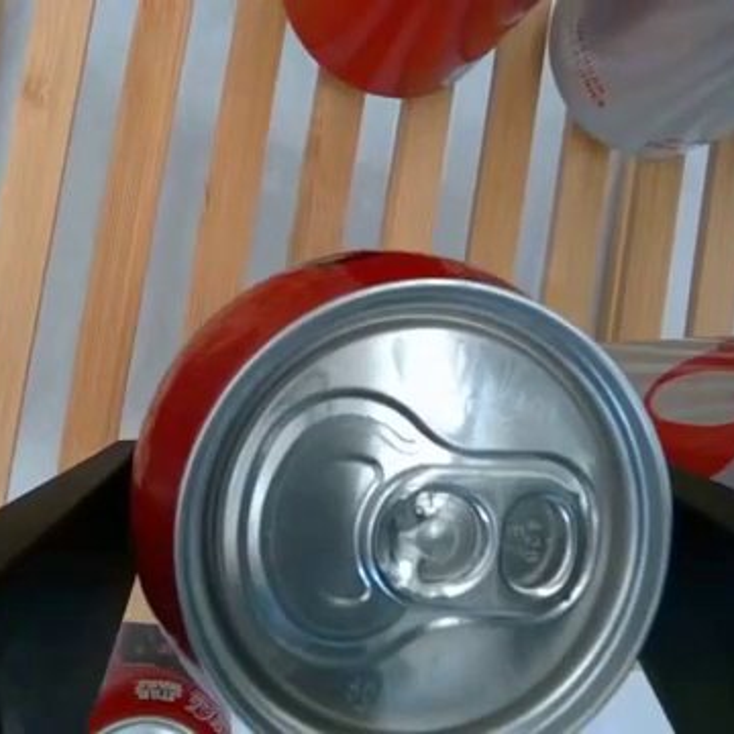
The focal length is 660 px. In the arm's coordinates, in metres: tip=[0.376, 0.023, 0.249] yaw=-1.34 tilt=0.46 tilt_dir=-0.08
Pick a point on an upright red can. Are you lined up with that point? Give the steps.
Upright red can: at (394, 508)
Spot straight below the gripper: (363, 477)
Offset right in the picture ≈ -0.005 m (measured in the arm's xy plane; from this camera angle, the point appears right of the landing spot)
Offset up in the picture ≈ -0.001 m
Picture right, in the arm's axes = (cos(yaw), sin(yaw)) = (cos(-1.34), sin(-1.34)) = (0.229, -0.973)
Picture up, in the arm's axes = (-sin(yaw), cos(yaw)) = (0.973, 0.229)
Move = offset right × picture right + offset up × picture up = -0.005 × (0.229, -0.973) + (-0.001) × (0.973, 0.229) = (-0.002, 0.005) m
Target = tip + move = (0.376, 0.023) + (-0.002, 0.005) = (0.374, 0.028) m
Length of the move = √((-0.002)² + 0.005²) = 0.005 m
Lined up (within 0.02 m)? 0.005 < 0.02, so yes
